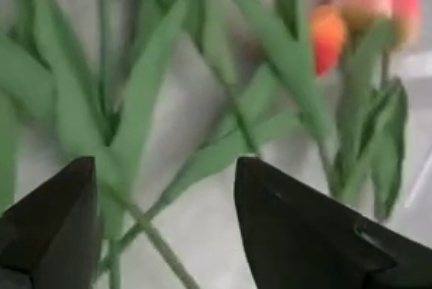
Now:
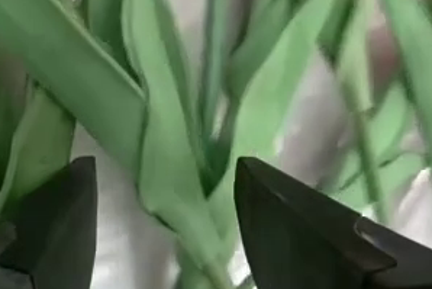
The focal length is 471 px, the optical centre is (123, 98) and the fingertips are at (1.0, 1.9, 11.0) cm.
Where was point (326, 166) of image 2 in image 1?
[215, 126]
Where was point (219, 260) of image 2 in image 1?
[122, 186]
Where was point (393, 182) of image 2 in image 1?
[269, 134]
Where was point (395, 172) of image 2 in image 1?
[271, 127]
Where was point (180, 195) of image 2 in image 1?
[86, 142]
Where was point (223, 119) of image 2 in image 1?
[119, 95]
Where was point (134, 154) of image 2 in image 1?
[50, 116]
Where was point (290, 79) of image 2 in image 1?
[161, 68]
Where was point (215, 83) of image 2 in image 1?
[110, 72]
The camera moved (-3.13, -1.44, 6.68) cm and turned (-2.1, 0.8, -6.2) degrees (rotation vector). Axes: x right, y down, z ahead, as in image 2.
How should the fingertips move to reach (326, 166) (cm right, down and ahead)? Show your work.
Same point in image 1: (215, 126)
Lens distortion: small
With the camera's turn undone = (215, 126) rotated by (2.1, -0.8, 6.2) degrees = (205, 118)
Parallax in x = 205 - 326 = -121 px
Pixels from centre = 205 - 123 = 82 px
Depth = (focal length · move right - pixels from centre · move ahead) / parallax = (471 · (-3.13) - 82 · 6.68) / (-121) = (-1474.23 - 547.76) / (-121) = -2021.99 / (-121) = 16.7 cm
Right of the camera = (x - centre x) · depth / focal length = (326 - 123) · 16.7 / 471 = 7.2 cm
Down from the camera = (y - centre y) · depth / focal length = (166 - 98) · 16.7 / 471 = 2.4 cm
From the fingertips = (right, down, depth) - fingertips = (7.2, 2.4, 16.7) - (1.0, 1.9, 11.0) = (6.2, 0.5, 5.7) cm
Between the fingers? no
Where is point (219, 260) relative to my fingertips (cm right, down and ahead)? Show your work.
Same point in image 1: (122, 186)
Lens distortion: small
With the camera's turn undone = (122, 186) rotated by (2.1, -0.8, 6.2) degrees = (107, 167)
Parallax in x = 107 - 219 = -112 px
Pixels from centre = 107 - 123 = -16 px
Depth = (focal length · move right - pixels from centre · move ahead) / parallax = (471 · (-3.13) - (-16) · 6.68) / (-112) = (-1474.23 - (-106.88)) / (-112) = -1367.35 / (-112) = 12.2 cm
Right of the camera = (x - centre x) · depth / focal length = (219 - 123) · 12.2 / 471 = 2.5 cm
Down from the camera = (y - centre y) · depth / focal length = (260 - 98) · 12.2 / 471 = 4.2 cm
From the fingertips = (right, down, depth) - fingertips = (2.5, 4.2, 12.2) - (1.0, 1.9, 11.0) = (1.5, 2.3, 1.2) cm
Between the fingers? no
